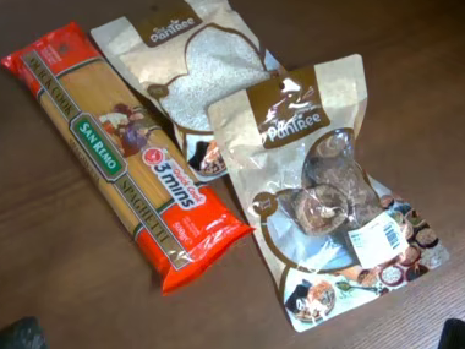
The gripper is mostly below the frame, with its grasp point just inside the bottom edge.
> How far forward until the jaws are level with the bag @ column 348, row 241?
About 252 mm
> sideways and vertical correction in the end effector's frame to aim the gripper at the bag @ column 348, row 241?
Right 98 mm / down 127 mm
